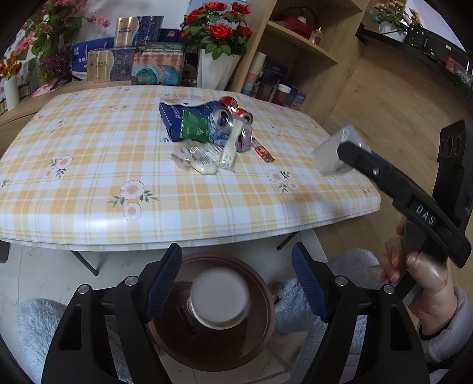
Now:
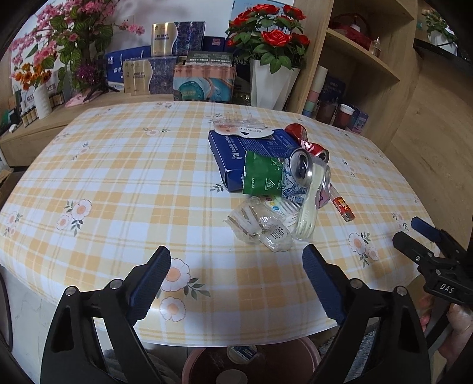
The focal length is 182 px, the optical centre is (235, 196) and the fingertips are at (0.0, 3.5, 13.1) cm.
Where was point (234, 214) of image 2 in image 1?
[175, 152]
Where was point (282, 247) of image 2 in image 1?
[209, 170]
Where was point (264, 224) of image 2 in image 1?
[194, 153]
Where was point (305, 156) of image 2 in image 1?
[226, 112]
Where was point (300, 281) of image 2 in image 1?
[224, 193]
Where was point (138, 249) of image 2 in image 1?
[108, 178]
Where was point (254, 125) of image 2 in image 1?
[194, 99]
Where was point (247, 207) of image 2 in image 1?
[183, 147]
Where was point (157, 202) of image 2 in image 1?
[121, 150]
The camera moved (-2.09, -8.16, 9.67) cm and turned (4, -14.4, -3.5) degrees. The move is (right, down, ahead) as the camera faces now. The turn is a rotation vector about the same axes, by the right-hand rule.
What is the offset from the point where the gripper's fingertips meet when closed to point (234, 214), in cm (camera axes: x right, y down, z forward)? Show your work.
In image 1: (175, 152)
Lens distortion: too large to triangulate
Estimated depth ≈ 22.8 cm
Right of the camera = (x − centre x) × depth / focal length = (234 − 235) × 22.8 / 182 = -0.1 cm
Down from the camera = (y − centre y) × depth / focal length = (214 − 196) × 22.8 / 182 = 2.3 cm
From the fingertips = (right, down, depth) − fingertips = (-0.1, 2.3, 22.8) − (0.0, 3.5, 13.1) = (-0.1, -1.2, 9.7) cm
Would closing now pinch that exact spot? no
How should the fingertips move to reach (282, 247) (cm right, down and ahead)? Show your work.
In image 1: (209, 170)
Lens distortion: small
Corrected for the turn = (209, 170) rotated by (-4, 14.4, 3.5) degrees = (256, 183)
Parallax in y = 183 − 247 = -64 px
Pixels from centre = 183 − 196 = -13 px
Depth = (focal length × move down − pixels from centre × move ahead) / parallax = (182 × (-8.16) − (-13) × 9.67) / (-64) = (-1485.12 − (-125.71)) / (-64) = -1359.41 / (-64) = 21.2 cm
Right of the camera ≈ 5.8 cm
Down from the camera ≈ 6.2 cm
From the fingertips = (right, down, depth) − fingertips = (5.8, 6.2, 21.2) − (0.0, 3.5, 13.1) = (5.8, 2.7, 8.1) cm
Would closing now pinch that exact spot? no
